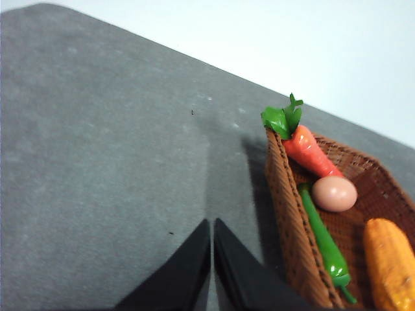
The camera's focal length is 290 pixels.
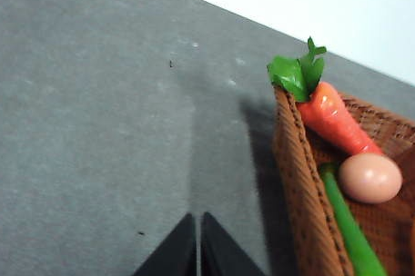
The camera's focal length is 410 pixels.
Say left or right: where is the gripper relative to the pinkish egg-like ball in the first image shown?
left
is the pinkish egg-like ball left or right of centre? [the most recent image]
right
